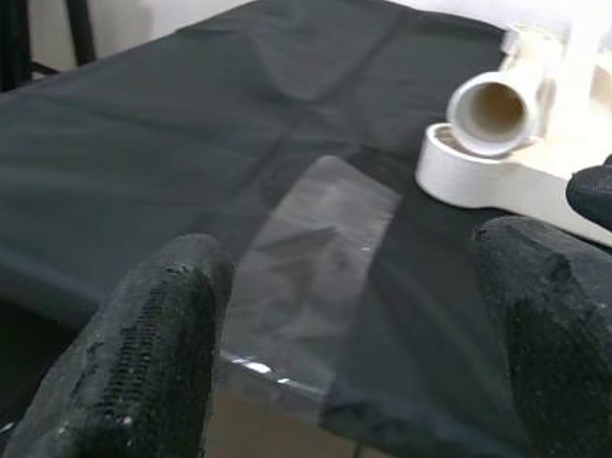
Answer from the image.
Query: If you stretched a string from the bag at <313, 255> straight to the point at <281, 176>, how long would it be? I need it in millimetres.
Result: 81 millimetres.
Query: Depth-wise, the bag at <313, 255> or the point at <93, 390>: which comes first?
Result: The point at <93, 390>.
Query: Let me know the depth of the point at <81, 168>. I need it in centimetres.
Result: 34.7 centimetres.
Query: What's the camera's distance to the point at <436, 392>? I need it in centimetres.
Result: 25.4 centimetres.
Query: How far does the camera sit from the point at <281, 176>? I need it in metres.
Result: 0.377 metres.
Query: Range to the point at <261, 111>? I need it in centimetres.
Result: 45.8 centimetres.
